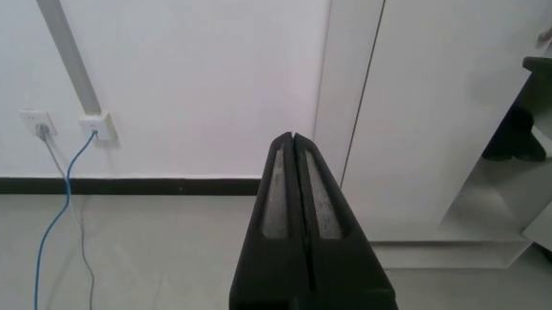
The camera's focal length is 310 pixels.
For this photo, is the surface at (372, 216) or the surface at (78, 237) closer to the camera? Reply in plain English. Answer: The nearer one is the surface at (372, 216).
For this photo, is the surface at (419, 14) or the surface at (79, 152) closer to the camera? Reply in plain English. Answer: The nearer one is the surface at (419, 14).
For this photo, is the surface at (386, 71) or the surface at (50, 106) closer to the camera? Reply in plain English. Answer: The nearer one is the surface at (386, 71).
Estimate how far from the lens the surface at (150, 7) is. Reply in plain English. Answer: Approximately 54.7 cm.
